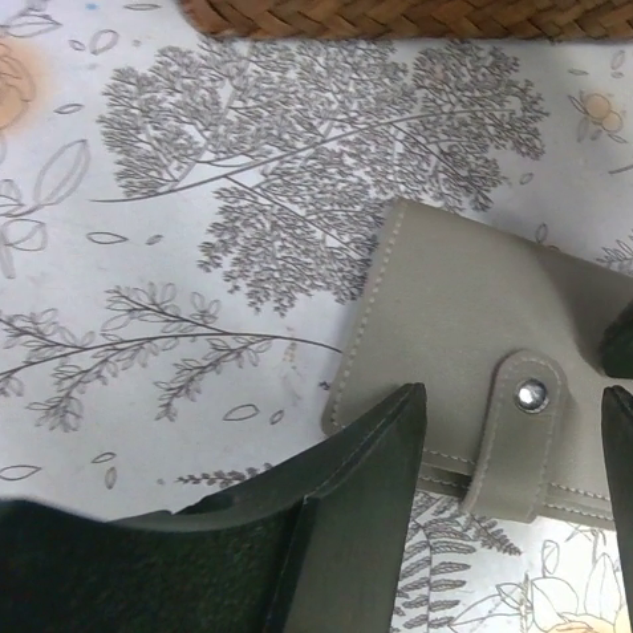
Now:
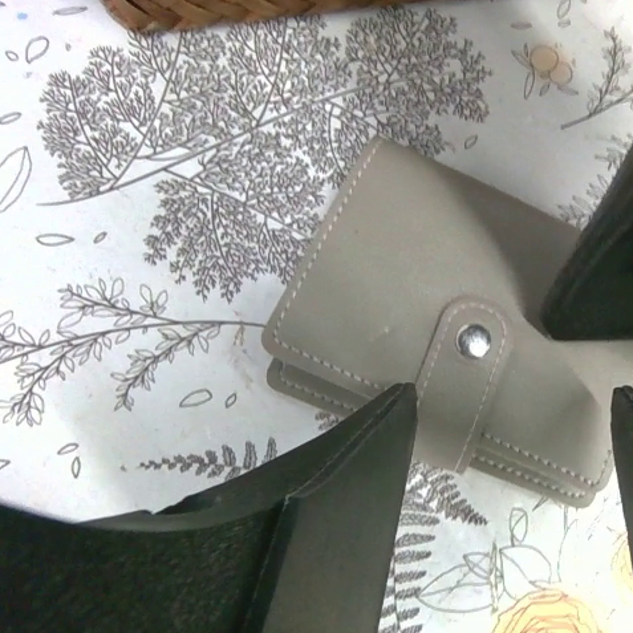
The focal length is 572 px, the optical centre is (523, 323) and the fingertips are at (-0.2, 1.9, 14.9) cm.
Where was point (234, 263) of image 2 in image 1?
[289, 277]
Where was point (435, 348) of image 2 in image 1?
[496, 403]
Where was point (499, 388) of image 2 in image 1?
[557, 438]
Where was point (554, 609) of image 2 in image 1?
out of view
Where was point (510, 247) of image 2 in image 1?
[567, 286]
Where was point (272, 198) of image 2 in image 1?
[332, 215]
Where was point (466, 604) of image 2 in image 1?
out of view
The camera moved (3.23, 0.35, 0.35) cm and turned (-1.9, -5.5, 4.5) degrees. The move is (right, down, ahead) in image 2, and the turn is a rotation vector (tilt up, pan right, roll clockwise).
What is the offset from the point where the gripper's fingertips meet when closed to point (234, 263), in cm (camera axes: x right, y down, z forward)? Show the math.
In image 1: (289, 277)
Lens distortion: small
With the camera's turn undone = (289, 277) rotated by (1.9, 5.5, -4.5) degrees = (347, 276)
Disparity in x = 347 - 234 = 113 px
Pixels from centre = 347 - 523 = -176 px
Depth = (focal length * move right - pixels from centre * move ahead) / disparity = (572 * 3.23 - (-176) * 0.35) / 113 = (1847.56 - (-61.6)) / 113 = 1909.16 / 113 = 16.9 cm
Right of the camera = (x - centre x) * depth / focal length = (234 - 523) * 16.9 / 572 = -8.5 cm
Down from the camera = (y - centre y) * depth / focal length = (263 - 323) * 16.9 / 572 = -1.8 cm
From the fingertips = (right, down, depth) - fingertips = (-8.5, -1.8, 16.9) - (-0.2, 1.9, 14.9) = (-8.3, -3.7, 2.0) cm
If I closed now, would that point be between the fingertips? no
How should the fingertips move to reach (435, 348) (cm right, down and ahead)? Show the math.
In image 1: (496, 403)
Lens distortion: small
With the camera's turn undone = (496, 403) rotated by (1.9, 5.5, -4.5) degrees = (556, 383)
Disparity in x = 556 - 435 = 121 px
Pixels from centre = 556 - 523 = 33 px
Depth = (focal length * move right - pixels from centre * move ahead) / disparity = (572 * 3.23 - 33 * 0.35) / 121 = (1847.56 - 11.55) / 121 = 1836.01 / 121 = 15.2 cm
Right of the camera = (x - centre x) * depth / focal length = (435 - 523) * 15.2 / 572 = -2.3 cm
Down from the camera = (y - centre y) * depth / focal length = (348 - 323) * 15.2 / 572 = 0.7 cm
From the fingertips = (right, down, depth) - fingertips = (-2.3, 0.7, 15.2) - (-0.2, 1.9, 14.9) = (-2.1, -1.2, 0.3) cm
If I closed now, would that point be between the fingertips? maybe
